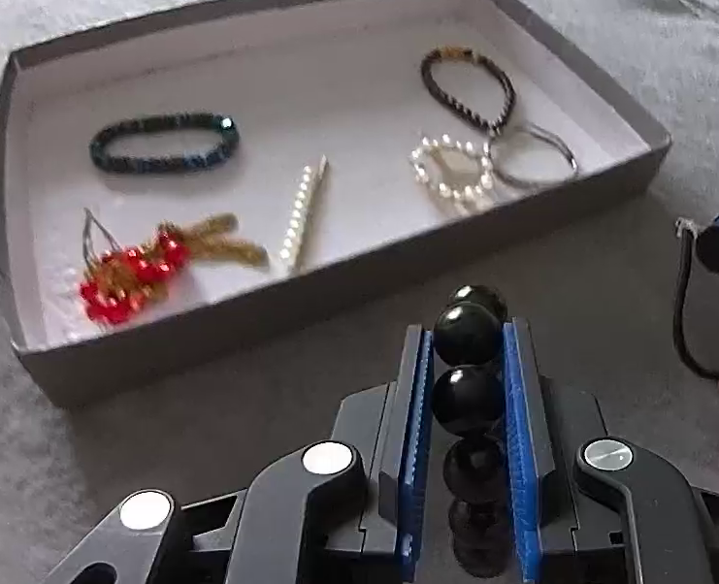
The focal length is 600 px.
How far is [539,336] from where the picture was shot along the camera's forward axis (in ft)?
0.743

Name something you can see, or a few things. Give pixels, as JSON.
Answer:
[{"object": "black cord bracelet", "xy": [714, 323]}]

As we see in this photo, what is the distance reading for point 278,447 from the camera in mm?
194

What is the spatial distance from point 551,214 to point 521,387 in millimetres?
165

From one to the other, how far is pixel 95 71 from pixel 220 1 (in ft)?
0.263

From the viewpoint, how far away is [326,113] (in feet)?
0.976

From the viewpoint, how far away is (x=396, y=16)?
0.352 m

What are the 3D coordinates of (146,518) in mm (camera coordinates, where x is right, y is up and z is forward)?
(-29, -30, 71)

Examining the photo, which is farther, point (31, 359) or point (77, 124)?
point (77, 124)

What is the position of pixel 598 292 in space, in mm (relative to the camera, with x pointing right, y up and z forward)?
(100, -2, 240)

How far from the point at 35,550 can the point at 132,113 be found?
0.215m

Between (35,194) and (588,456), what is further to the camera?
(35,194)

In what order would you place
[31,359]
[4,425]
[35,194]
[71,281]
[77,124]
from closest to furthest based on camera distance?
[31,359], [4,425], [71,281], [35,194], [77,124]

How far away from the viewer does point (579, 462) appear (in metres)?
0.076

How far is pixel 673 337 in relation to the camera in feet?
0.741

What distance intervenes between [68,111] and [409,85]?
191 mm

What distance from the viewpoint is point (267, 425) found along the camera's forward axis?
19.9 cm

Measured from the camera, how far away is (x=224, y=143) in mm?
270
